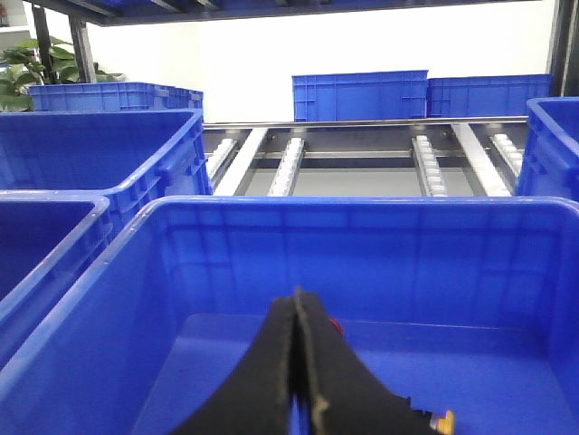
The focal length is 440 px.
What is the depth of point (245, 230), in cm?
48.1
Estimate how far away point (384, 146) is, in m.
1.13
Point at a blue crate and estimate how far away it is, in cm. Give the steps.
Position in the image: (394, 94)
Opposite edges: (294, 99), (425, 93)
Size in pixels = sqrt((425 - 294)^2 + (99 - 93)^2) = 131 px
True size: about 41.8 cm
Depth = focal length * true size / size in pixels = 440 * 41.8 / 131 = 140.4 cm
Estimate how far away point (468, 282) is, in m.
0.47
